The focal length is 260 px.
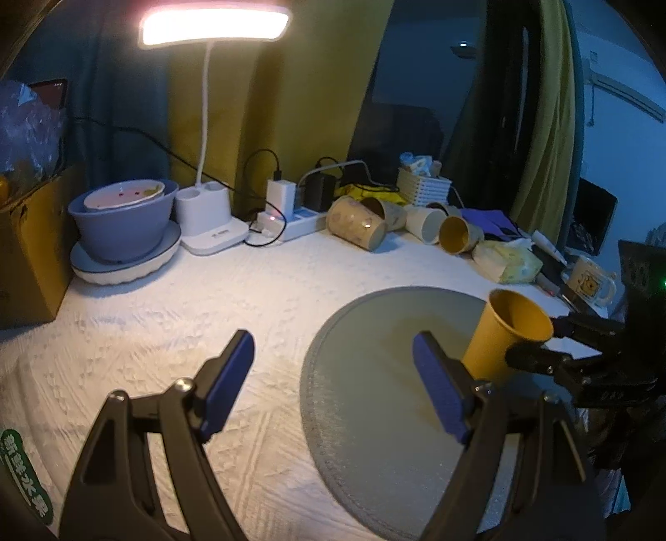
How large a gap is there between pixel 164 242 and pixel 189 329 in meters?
0.165

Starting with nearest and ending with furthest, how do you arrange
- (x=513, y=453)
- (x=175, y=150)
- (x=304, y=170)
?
1. (x=513, y=453)
2. (x=175, y=150)
3. (x=304, y=170)

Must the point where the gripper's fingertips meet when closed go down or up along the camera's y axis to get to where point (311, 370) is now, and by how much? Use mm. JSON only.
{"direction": "down", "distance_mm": 47}

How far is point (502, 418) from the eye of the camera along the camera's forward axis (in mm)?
56

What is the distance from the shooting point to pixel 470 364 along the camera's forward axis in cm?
18.9

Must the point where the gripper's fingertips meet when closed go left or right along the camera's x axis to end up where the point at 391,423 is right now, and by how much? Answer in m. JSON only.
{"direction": "right", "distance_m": 0.045}

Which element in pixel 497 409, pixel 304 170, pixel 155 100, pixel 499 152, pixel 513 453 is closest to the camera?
pixel 497 409

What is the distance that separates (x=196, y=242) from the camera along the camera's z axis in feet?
1.073

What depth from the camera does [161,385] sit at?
0.150 metres

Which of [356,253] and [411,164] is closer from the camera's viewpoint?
[356,253]

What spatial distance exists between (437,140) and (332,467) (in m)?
0.879

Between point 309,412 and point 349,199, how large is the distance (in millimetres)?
343

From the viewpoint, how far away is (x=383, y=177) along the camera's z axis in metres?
0.614

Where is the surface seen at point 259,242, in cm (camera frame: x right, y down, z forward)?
(-11.1, -4.4, 38.1)

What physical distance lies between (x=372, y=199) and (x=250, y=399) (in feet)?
1.240

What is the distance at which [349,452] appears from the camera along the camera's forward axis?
0.139m

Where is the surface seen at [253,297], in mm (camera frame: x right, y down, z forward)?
(-85, 29, 267)

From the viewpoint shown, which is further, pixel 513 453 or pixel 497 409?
pixel 513 453

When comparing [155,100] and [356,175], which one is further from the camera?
[356,175]

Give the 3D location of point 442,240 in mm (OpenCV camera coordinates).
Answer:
(217, -59, 466)

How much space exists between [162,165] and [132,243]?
0.468 feet

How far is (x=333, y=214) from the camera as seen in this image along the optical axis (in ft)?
1.344

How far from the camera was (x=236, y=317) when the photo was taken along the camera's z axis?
0.775 feet

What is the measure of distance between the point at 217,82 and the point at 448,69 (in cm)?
72.0

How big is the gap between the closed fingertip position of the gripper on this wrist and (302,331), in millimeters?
112

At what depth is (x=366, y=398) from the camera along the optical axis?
0.181 metres

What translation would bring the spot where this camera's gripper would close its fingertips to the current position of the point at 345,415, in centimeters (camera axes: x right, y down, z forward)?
(1.0, 7.1, 3.5)
